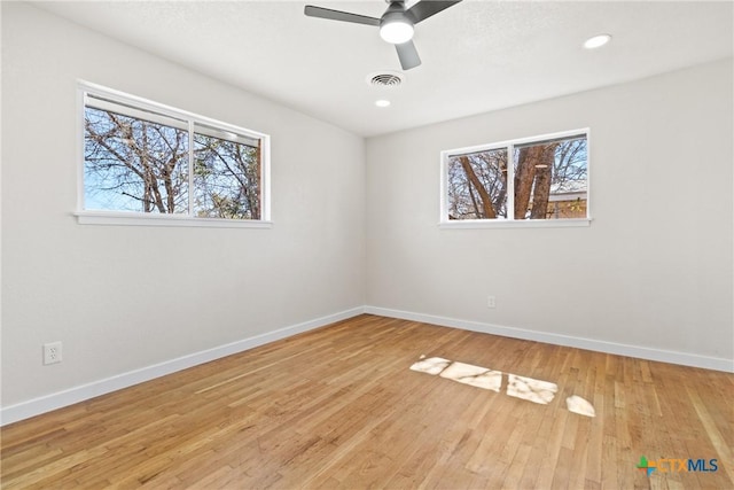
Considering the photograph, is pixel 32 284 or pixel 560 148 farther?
pixel 560 148

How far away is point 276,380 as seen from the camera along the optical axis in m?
2.65

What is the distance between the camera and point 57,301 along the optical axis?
2.23 m

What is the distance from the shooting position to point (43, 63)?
2170 mm

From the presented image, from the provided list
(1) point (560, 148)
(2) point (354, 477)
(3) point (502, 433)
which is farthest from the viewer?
(1) point (560, 148)

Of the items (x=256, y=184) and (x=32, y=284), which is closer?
(x=32, y=284)

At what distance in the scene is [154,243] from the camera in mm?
2695

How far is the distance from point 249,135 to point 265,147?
20 cm

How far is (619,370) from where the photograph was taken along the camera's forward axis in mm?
2842

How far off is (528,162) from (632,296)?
1.68 meters

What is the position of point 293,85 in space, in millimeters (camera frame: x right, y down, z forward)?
(-704, -1517, 3232)

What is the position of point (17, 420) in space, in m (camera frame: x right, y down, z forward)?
(-2.10, 1.06, 2.04)

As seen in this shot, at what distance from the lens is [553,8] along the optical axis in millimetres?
2156

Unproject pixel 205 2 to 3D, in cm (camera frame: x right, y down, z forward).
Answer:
(-100, -150, 211)

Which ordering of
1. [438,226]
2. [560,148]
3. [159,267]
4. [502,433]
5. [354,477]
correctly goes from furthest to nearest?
1. [438,226]
2. [560,148]
3. [159,267]
4. [502,433]
5. [354,477]

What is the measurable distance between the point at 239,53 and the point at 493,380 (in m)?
3.24

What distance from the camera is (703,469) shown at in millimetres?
1623

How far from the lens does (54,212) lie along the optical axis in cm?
222

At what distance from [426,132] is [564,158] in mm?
1661

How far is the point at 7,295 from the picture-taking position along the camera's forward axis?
2033 millimetres

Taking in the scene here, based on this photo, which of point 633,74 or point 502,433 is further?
point 633,74

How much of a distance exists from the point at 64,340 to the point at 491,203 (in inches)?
161

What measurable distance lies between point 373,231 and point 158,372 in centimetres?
308
